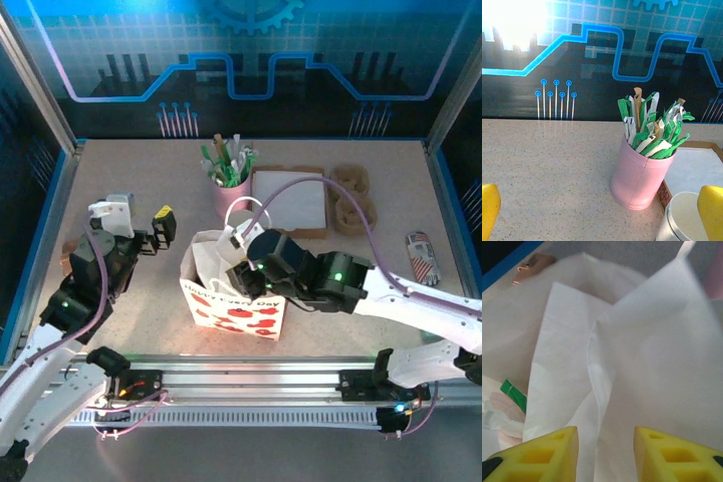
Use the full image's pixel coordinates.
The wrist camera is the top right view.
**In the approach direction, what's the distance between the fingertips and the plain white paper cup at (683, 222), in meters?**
0.167 m in the pointing direction.

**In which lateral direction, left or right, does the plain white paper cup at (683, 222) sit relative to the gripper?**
I'd say right.

